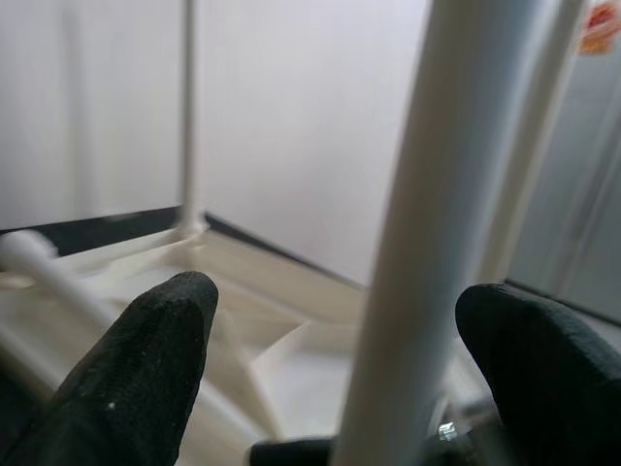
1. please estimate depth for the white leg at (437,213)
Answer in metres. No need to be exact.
Approx. 0.09 m
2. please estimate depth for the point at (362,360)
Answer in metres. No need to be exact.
Approx. 0.10 m
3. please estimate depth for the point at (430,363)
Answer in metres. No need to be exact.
Approx. 0.10 m
